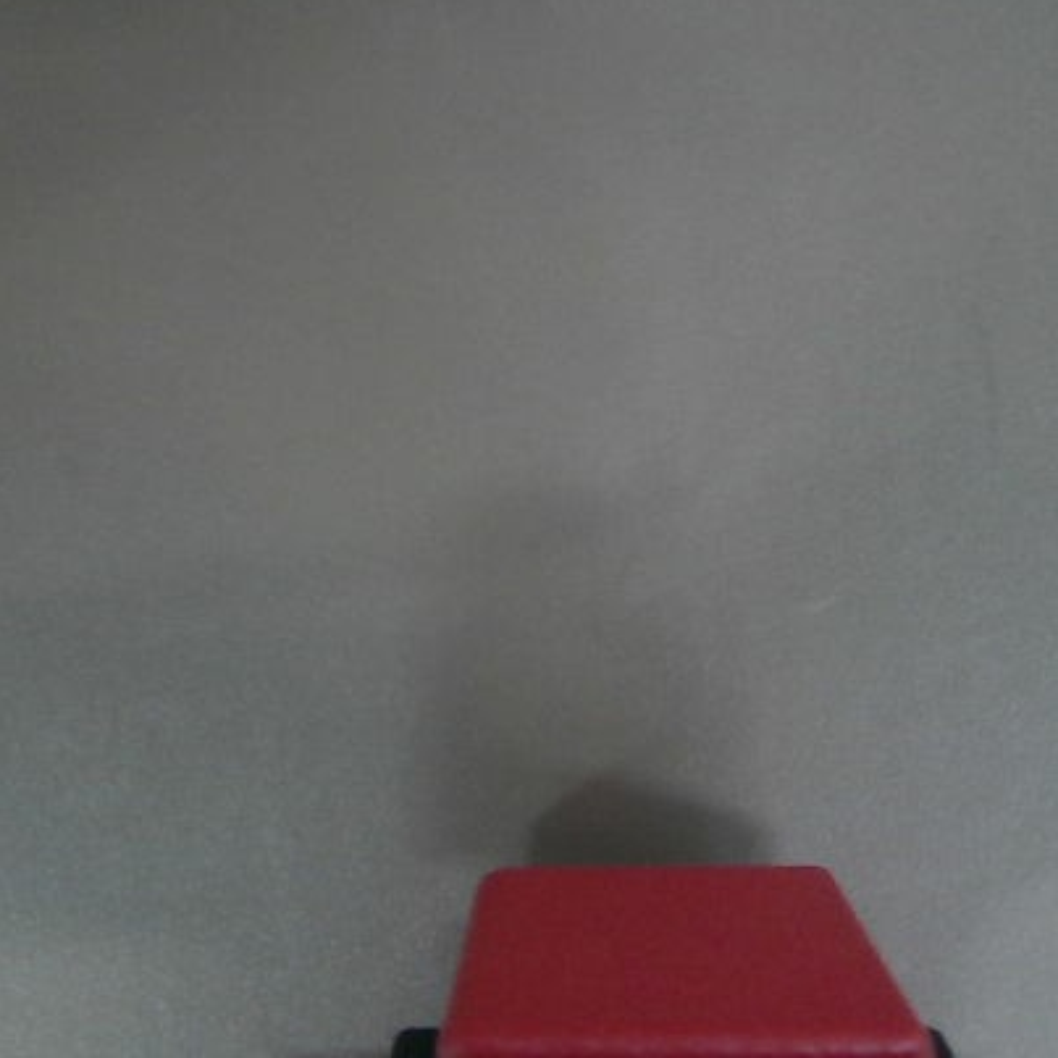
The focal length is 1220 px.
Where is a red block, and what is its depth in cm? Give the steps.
Pixel: (626, 959)
Edge pixels: (463, 962), (880, 962)
Size in pixels = 880 - 463 = 417 px
True size ≈ 4.6 cm
Depth = focal length × true size / size in pixels = 1220 × 4.6 / 417 = 13.5 cm
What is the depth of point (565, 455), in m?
0.183
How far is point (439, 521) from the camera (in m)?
0.183
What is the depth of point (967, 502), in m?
0.184
